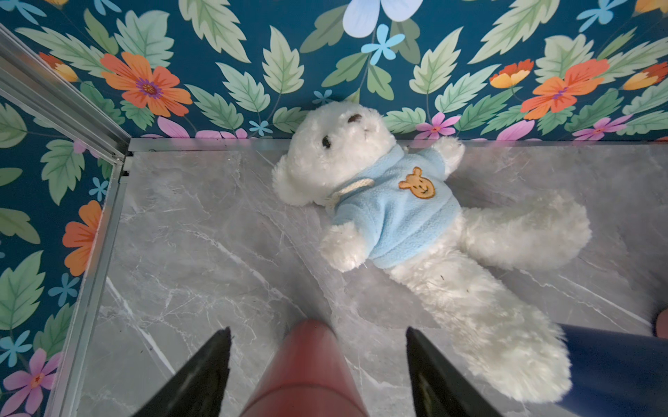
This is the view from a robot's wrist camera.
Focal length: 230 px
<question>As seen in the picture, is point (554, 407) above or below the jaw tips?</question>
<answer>In the picture, point (554, 407) is below the jaw tips.</answer>
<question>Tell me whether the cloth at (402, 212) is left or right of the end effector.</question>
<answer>Right, that's it.</answer>
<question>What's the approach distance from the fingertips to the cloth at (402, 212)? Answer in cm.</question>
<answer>12.2 centimetres more.</answer>
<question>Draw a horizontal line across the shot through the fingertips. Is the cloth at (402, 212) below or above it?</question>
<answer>The cloth at (402, 212) appears above the fingertips in the shot.</answer>
